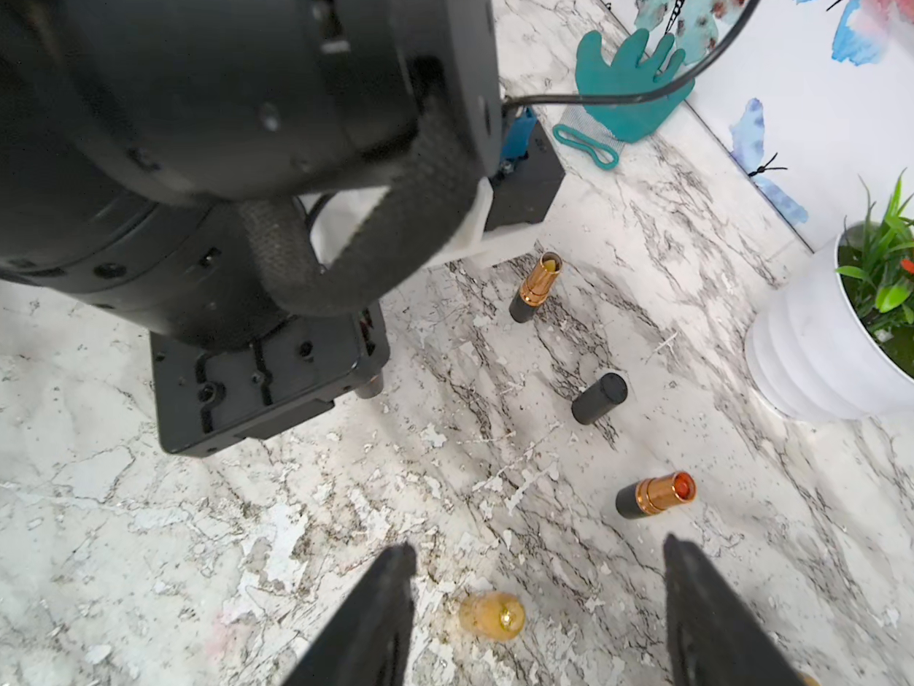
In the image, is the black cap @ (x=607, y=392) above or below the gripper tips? above
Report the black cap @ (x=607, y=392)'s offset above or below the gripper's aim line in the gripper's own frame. 0.100 m down
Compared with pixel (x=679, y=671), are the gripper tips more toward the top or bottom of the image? top
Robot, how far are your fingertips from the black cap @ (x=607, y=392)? 0.219 m
